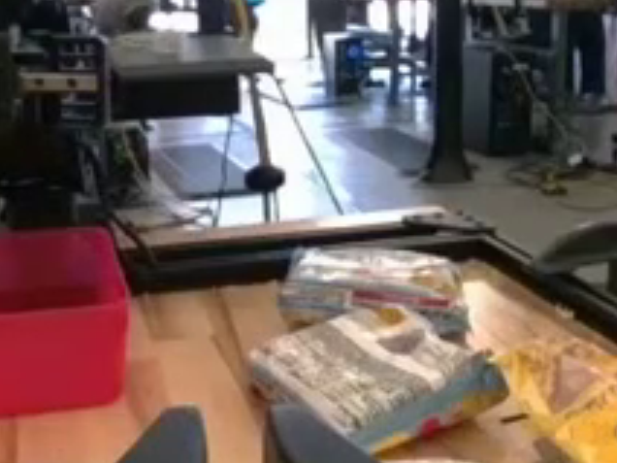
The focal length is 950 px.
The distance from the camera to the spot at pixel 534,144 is 5336 mm.
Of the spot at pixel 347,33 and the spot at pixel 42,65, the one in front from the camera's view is the spot at pixel 42,65.
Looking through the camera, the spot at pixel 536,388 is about 508 mm away.
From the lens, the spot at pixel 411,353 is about 547 mm away.
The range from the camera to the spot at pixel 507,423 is 540 mm.
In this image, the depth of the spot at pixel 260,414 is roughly 552 mm.
